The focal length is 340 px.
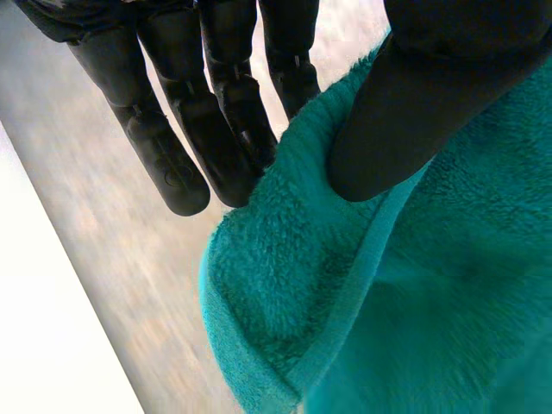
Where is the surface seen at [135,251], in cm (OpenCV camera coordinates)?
(-65.5, 19.3, 156.8)

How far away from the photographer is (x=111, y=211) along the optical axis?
5.209 feet

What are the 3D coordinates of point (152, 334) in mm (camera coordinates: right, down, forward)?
(-578, 577, 1562)

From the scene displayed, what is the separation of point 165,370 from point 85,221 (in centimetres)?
80.0

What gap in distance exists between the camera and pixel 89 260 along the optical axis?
1628mm

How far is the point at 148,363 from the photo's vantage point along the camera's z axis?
1.57m

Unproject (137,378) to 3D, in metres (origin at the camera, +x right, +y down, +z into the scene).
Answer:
(-0.656, 0.794, 1.583)

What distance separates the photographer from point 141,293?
1.57 meters

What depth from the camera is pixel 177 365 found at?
1533 millimetres

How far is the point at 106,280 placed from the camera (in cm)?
161.0

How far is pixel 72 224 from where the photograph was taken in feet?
5.39

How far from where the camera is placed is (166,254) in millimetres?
1532

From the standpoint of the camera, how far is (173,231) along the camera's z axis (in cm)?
151.6

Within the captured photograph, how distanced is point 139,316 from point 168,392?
376 millimetres
